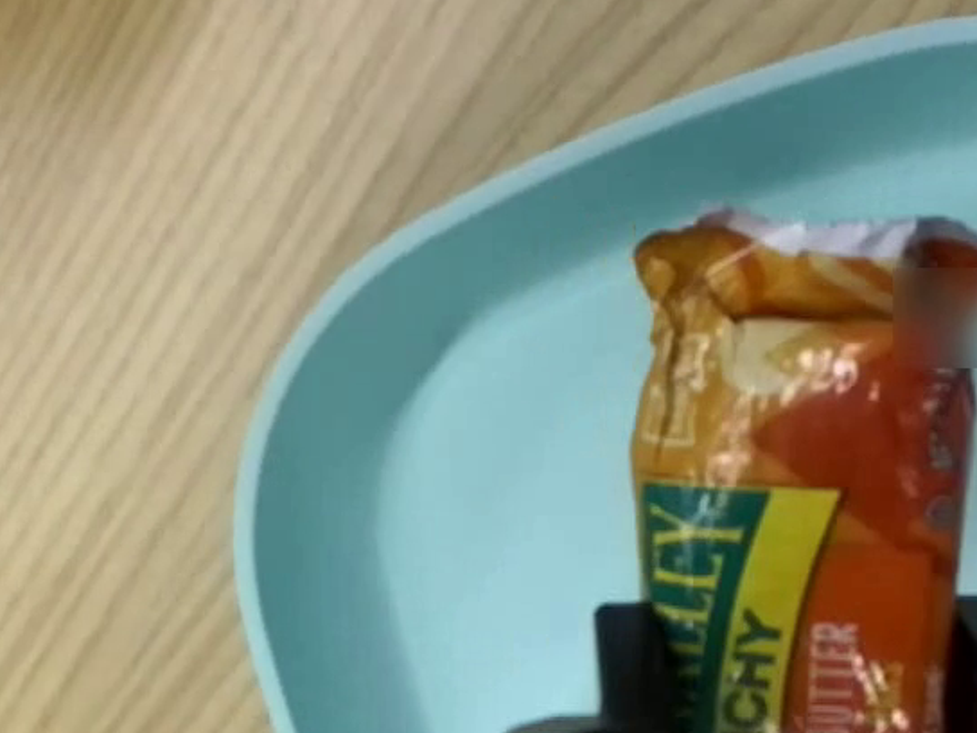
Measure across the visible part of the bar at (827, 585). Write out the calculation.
Real size ~ 3.8 cm
Opposite edges: (641, 567), (950, 598)
Size in the image = sqrt((950 - 641)**2 + (598 - 567)**2) = 311 px
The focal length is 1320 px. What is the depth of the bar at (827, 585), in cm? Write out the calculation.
Distance = focal length * real size / size in the image = 1320 * 3.8 / 311 = 16.1 cm
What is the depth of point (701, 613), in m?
0.162
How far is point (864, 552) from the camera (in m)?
0.156
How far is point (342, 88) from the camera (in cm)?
23.2
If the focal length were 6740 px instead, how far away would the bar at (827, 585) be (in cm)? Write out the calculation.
Distance = focal length * real size / size in the image = 6740 * 3.8 / 311 = 82.4 cm
